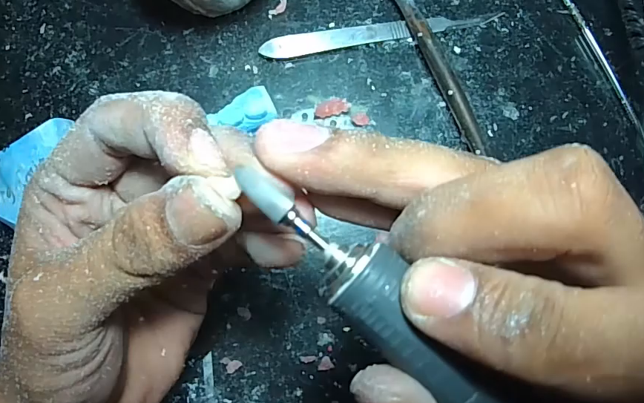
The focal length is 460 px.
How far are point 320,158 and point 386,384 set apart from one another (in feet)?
0.15

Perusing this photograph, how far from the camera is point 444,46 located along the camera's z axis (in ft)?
0.76

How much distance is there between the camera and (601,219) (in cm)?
6.8

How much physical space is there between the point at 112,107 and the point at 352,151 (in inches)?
2.51

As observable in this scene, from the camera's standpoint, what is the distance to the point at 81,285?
0.10 meters

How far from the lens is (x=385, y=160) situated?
9.5 centimetres

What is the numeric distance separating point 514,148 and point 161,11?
20.8cm

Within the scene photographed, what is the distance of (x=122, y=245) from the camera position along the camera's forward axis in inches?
4.02

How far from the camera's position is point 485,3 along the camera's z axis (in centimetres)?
23.8

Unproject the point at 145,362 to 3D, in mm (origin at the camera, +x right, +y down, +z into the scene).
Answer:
(-62, 58, 147)

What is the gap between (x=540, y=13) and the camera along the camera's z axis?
9.47 inches

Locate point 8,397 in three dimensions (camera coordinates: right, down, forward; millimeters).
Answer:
(-112, 74, 127)

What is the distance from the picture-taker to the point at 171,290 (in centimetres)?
15.2

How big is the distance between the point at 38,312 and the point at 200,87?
0.509 ft

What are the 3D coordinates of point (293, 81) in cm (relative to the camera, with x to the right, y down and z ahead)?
(-1.4, -6.1, 22.9)

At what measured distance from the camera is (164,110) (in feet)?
0.33
